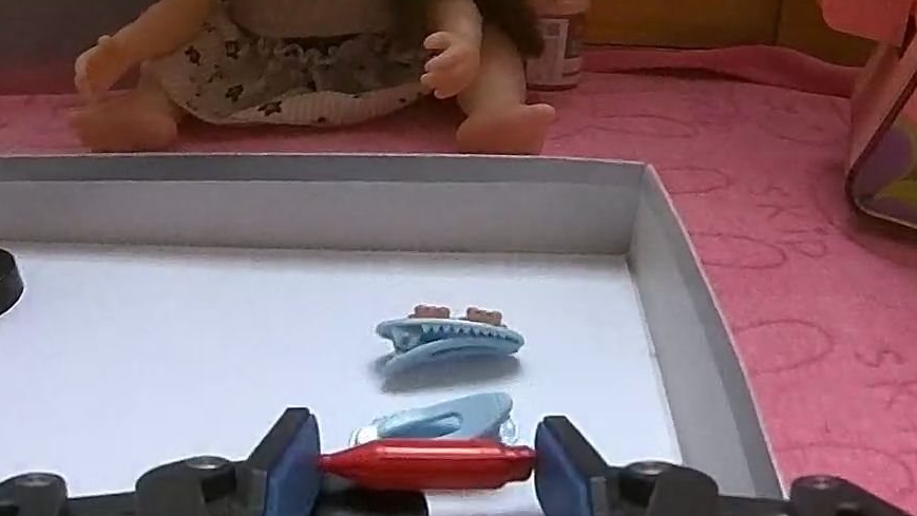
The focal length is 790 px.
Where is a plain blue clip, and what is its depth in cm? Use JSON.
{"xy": [467, 417], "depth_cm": 18.2}
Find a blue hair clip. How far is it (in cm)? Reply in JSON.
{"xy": [426, 336], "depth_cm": 20.9}
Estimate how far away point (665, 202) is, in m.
0.224
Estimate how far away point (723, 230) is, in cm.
27.5
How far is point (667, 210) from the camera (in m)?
0.221
